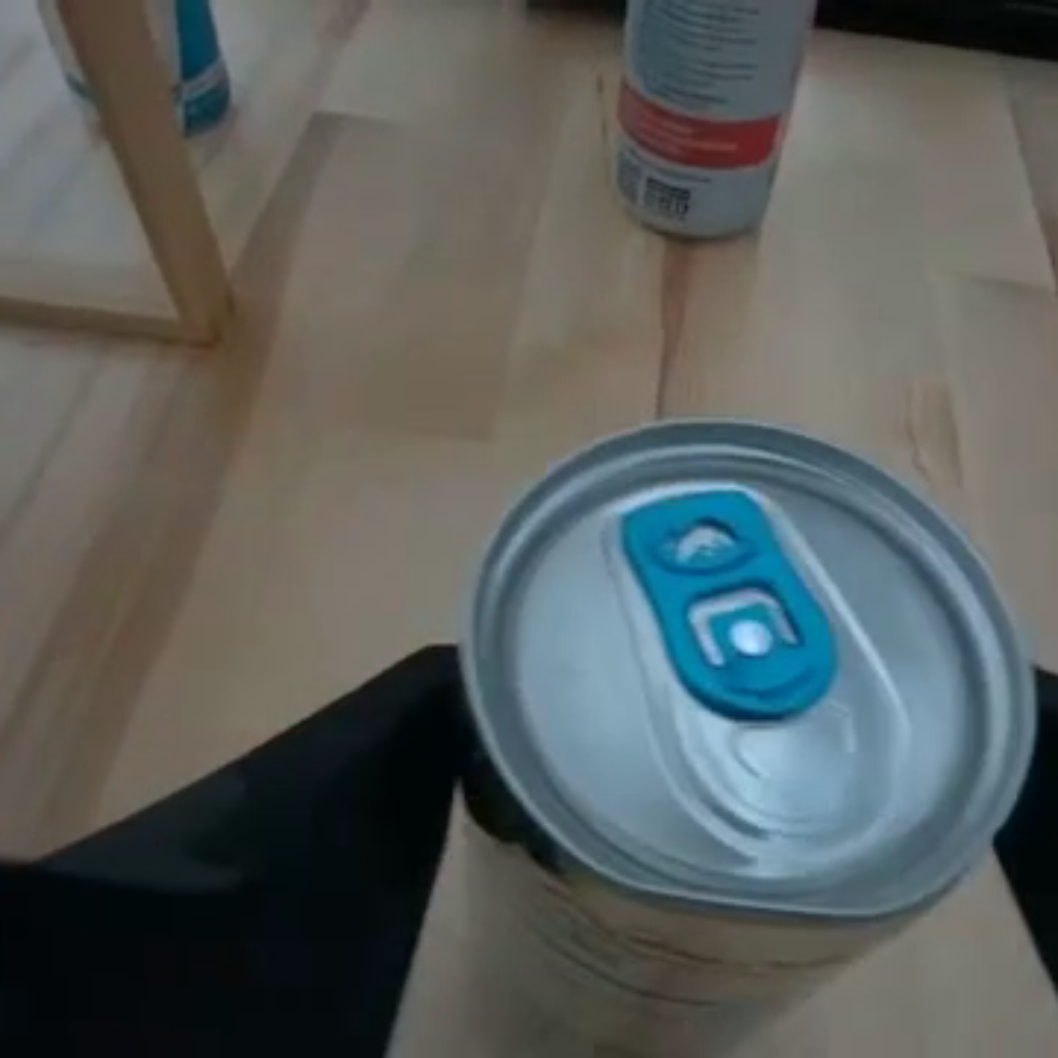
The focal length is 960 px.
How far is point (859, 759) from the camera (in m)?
0.083
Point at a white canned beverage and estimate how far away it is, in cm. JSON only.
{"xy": [715, 48], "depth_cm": 27.2}
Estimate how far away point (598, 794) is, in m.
0.080
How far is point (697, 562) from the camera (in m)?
0.091
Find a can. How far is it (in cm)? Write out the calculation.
Location: (747, 674)
Edges: (479, 743), (1031, 731)
Size in pixels = √((1031 − 479)² + (743 − 731)²) = 552 px
True size ≈ 5.0 cm
Depth = focal length × true size / size in pixels = 960 × 5.0 / 552 = 8.7 cm
